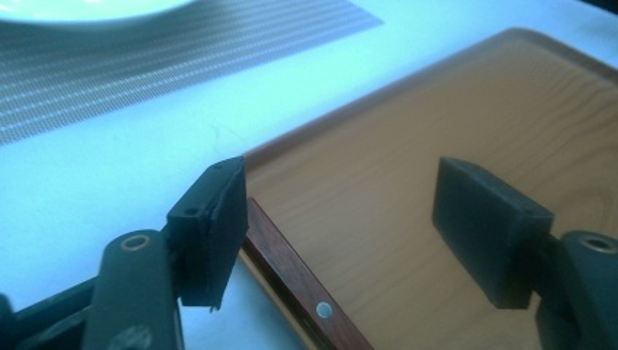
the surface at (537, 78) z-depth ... 0.298 meters
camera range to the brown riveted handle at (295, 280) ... 0.132 meters
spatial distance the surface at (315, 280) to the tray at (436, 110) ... 0.175 meters
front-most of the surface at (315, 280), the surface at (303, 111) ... The surface at (315, 280)
